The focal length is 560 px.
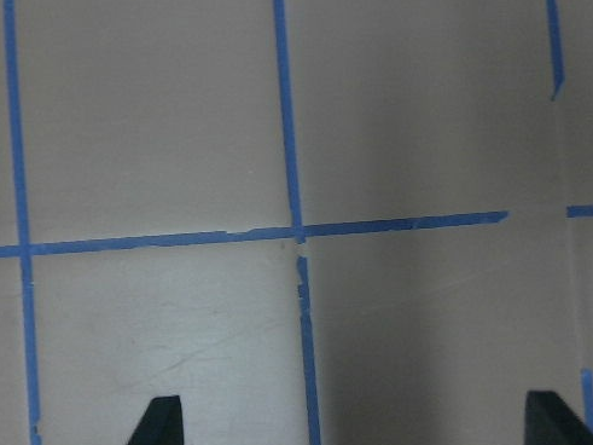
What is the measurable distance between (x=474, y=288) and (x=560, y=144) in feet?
0.480

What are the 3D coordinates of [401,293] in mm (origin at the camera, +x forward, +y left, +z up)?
(487, -91, -61)

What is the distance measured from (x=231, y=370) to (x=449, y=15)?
36.6 cm

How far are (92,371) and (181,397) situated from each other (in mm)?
82

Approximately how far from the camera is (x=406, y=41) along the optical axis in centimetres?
48.4

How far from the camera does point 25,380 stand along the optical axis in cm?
50.3

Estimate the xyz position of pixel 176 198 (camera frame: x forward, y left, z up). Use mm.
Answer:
(495, 105, 21)

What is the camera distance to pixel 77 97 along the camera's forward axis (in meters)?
0.498

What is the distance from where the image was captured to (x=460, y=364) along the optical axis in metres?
0.485

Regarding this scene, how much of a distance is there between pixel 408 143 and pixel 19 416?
1.371ft

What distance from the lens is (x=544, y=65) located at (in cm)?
47.9

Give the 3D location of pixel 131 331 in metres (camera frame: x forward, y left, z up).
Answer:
(0.498, 0.145, -0.096)

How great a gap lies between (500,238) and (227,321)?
0.815 feet

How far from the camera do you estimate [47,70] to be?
499mm

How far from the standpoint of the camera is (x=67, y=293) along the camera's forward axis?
50.1 cm

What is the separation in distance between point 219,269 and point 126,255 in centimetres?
8.3

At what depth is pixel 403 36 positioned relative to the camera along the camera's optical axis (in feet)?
1.589

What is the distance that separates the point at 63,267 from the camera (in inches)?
19.70
